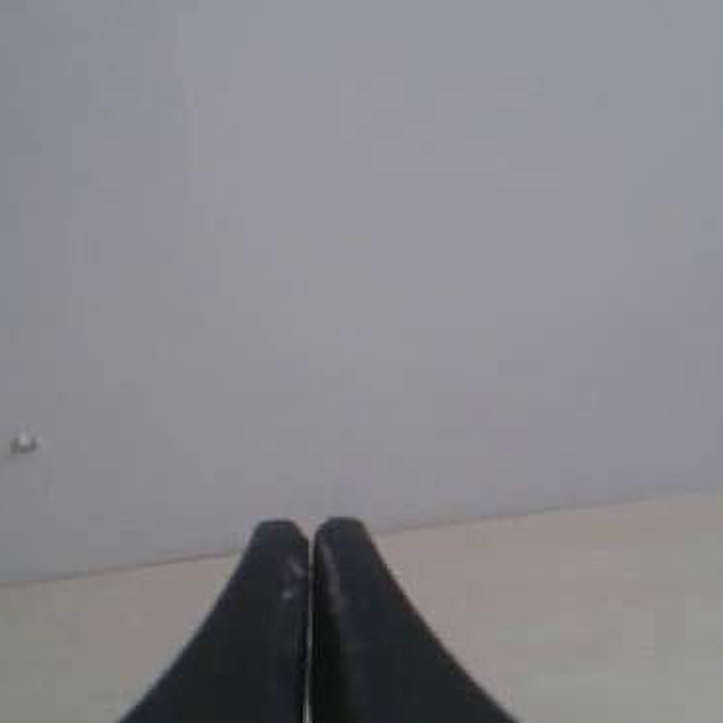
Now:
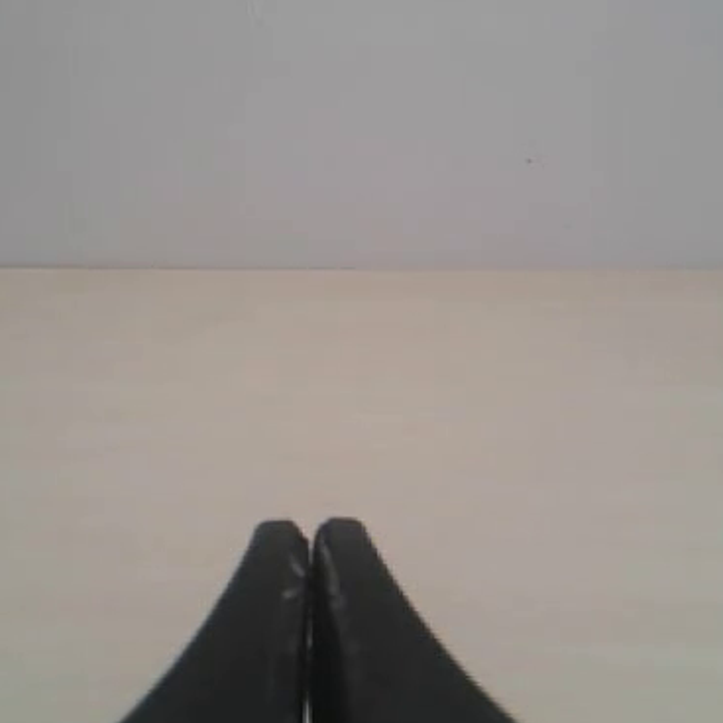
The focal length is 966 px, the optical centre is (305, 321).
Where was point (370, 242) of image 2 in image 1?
[638, 474]
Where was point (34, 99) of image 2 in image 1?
[284, 400]
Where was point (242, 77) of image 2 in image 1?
[475, 346]
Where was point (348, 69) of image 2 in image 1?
[580, 320]
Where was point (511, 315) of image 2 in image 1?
out of view
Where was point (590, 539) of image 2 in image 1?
out of view
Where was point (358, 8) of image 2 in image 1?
[579, 265]
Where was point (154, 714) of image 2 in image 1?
on the gripper
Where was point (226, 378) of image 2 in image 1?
[524, 673]
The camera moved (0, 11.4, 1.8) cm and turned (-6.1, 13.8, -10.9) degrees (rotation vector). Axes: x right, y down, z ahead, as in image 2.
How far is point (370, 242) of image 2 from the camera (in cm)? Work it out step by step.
In image 1: (638, 474)
Lens distortion: small
With the camera's turn undone = (638, 474) rotated by (6.1, -13.8, 10.9) degrees = (369, 400)
Disparity in y = 400 - 242 = 158 px
Pixels from centre = 400 - 321 = 79 px
Depth = (focal length * move down - pixels from centre * move ahead) / disparity = (966 * 11.4 - 79 * 1.8) / 158 = (11012.4 - 142.2) / 158 = 10870.2 / 158 = 68.8 cm
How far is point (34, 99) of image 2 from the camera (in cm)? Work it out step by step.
In image 1: (284, 400)
Lens distortion: small
With the camera's turn undone = (284, 400) rotated by (6.1, -13.8, 10.9) degrees = (42, 270)
Disparity in y = 270 - 99 = 171 px
Pixels from centre = 270 - 321 = -51 px
Depth = (focal length * move down - pixels from centre * move ahead) / disparity = (966 * 11.4 - (-51) * 1.8) / 171 = (11012.4 - (-91.8)) / 171 = 11104.2 / 171 = 64.9 cm
